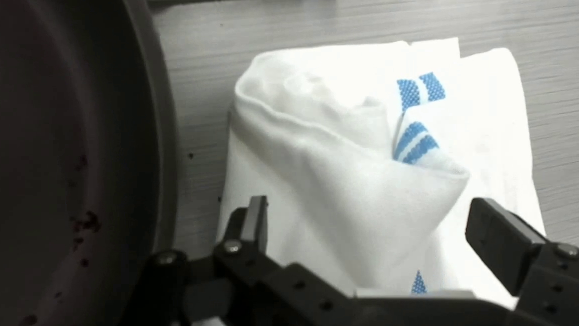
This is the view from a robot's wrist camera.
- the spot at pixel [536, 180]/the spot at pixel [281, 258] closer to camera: the spot at pixel [281, 258]
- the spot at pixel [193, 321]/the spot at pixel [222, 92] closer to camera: the spot at pixel [193, 321]
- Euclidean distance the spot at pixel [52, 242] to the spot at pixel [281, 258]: 10.6 centimeters
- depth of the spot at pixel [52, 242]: 17.1 centimeters
